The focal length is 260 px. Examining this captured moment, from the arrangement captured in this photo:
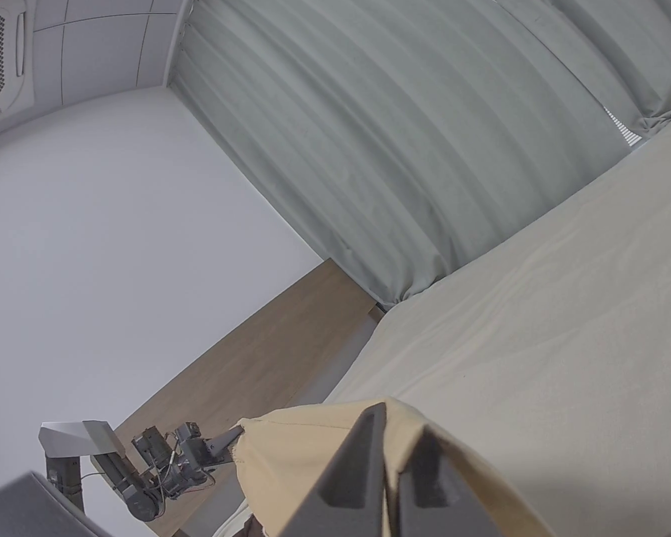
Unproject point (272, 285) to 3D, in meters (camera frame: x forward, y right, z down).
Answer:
(1.404, -0.341, 0.088)

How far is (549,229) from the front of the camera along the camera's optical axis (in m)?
0.638

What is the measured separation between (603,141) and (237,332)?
5.319ft

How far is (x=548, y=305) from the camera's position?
40.3 centimetres

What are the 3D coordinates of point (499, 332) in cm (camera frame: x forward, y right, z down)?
(47.8, 34.8, 14.1)

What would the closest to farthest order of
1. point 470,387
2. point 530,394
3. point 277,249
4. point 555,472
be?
point 555,472 → point 530,394 → point 470,387 → point 277,249

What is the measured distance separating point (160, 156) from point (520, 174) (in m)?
1.998

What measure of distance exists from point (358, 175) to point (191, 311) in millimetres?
1009

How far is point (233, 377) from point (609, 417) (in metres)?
1.142

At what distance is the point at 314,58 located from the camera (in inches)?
40.20

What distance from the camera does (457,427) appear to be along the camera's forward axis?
0.362 metres

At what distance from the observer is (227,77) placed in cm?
138.6

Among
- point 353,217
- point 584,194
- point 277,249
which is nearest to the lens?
point 584,194

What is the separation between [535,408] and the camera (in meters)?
0.262

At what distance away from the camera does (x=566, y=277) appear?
0.410 meters

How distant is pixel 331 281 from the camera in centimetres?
147.7

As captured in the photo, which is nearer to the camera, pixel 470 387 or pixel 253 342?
pixel 470 387

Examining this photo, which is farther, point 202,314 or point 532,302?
point 202,314

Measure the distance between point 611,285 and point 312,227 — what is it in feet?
4.626

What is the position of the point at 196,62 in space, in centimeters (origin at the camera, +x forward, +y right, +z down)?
(149.2, -106.6, -143.9)

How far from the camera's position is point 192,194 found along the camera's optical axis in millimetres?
1468

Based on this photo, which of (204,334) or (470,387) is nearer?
(470,387)

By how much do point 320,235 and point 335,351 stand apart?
662 millimetres
